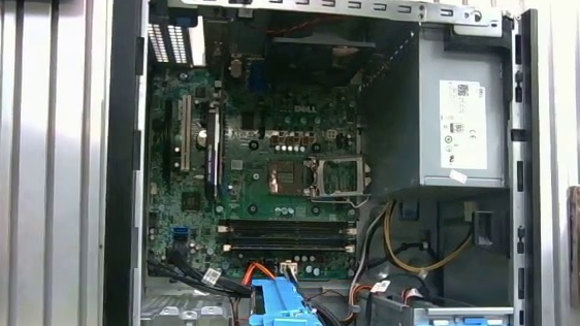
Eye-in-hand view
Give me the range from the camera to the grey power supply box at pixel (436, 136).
354 mm
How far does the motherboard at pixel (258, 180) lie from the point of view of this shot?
479 mm
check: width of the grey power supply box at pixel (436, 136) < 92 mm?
No
